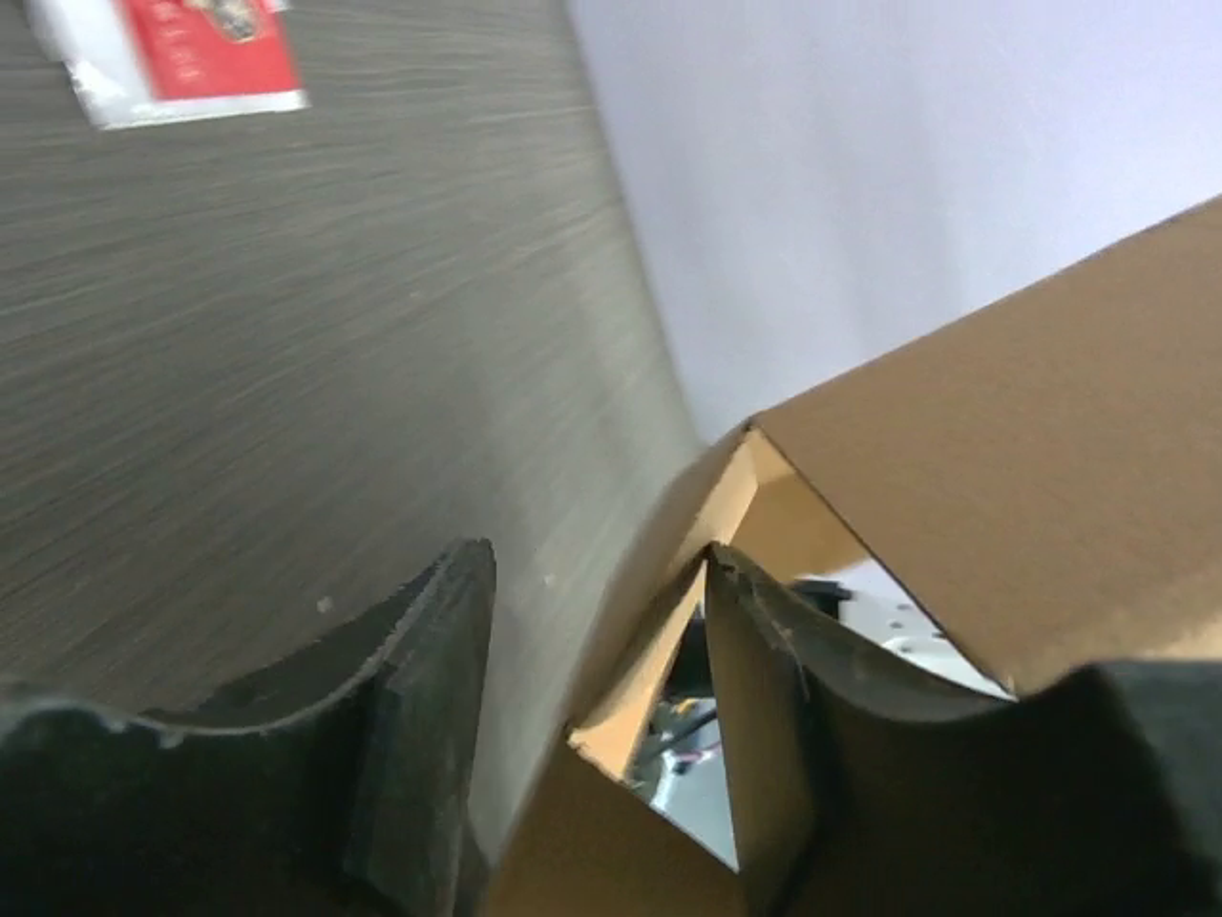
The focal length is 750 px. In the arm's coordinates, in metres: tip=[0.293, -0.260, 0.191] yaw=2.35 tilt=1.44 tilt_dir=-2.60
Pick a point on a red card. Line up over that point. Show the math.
Red card: pixel (205, 48)
Going straight down, the gripper lands at: (81, 638)
Gap right in the image ≈ -0.024 m (measured in the arm's xy plane; from this camera angle, the point appears right of the landing spot)
Gap up in the image ≈ 0.226 m
Image right, in the arm's axes = (cos(yaw), sin(yaw)) = (cos(2.35), sin(2.35)) = (-0.703, 0.711)
Image up, in the arm's axes = (-sin(yaw), cos(yaw)) = (-0.711, -0.703)
Move = gap right * image right + gap up * image up = -0.024 * (-0.703, 0.711) + 0.226 * (-0.711, -0.703) = (-0.144, -0.176) m
Goal = tip + move = (0.293, -0.260) + (-0.144, -0.176) = (0.149, -0.436) m
Distance to move = sqrt((-0.144)^2 + (-0.176)^2) = 0.227 m
Lined up to begin with (within 0.02 m)? 0.227 >= 0.02, so no
